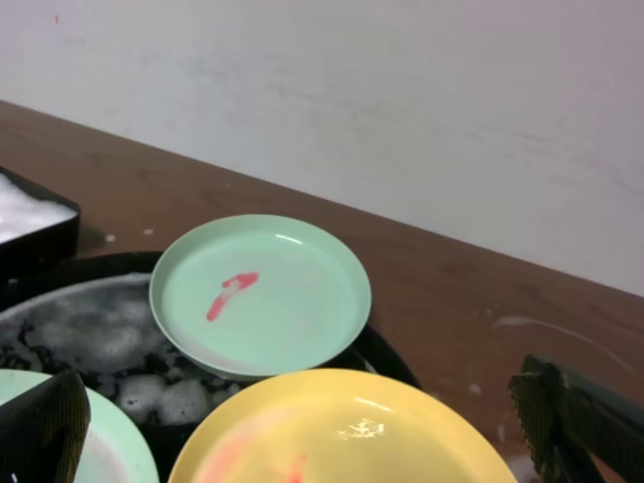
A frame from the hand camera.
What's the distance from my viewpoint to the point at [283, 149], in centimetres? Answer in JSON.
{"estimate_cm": 65.5}

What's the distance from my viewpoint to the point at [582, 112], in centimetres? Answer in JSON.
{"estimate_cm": 52.5}

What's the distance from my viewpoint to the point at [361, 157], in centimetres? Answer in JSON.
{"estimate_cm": 62.4}

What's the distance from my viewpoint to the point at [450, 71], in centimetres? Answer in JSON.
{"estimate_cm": 54.7}

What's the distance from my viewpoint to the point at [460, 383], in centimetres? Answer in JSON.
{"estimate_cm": 37.5}

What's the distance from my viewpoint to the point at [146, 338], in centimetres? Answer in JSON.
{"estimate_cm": 33.5}

